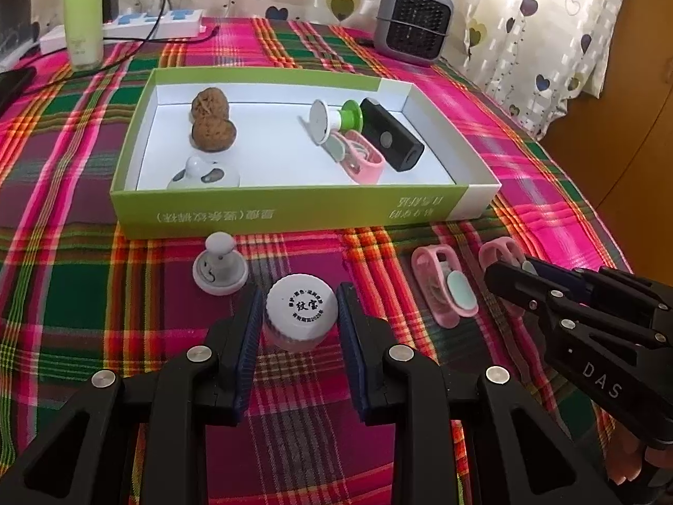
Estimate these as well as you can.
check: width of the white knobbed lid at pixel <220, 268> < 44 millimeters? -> Yes.
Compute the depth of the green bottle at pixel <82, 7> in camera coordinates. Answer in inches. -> 9.2 inches.
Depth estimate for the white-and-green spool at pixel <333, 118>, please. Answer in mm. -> 224 millimeters.
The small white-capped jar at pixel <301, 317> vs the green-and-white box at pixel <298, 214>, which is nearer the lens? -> The small white-capped jar.
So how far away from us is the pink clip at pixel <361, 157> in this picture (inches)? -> 8.2 inches.
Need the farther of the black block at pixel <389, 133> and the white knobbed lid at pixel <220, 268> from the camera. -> The black block.
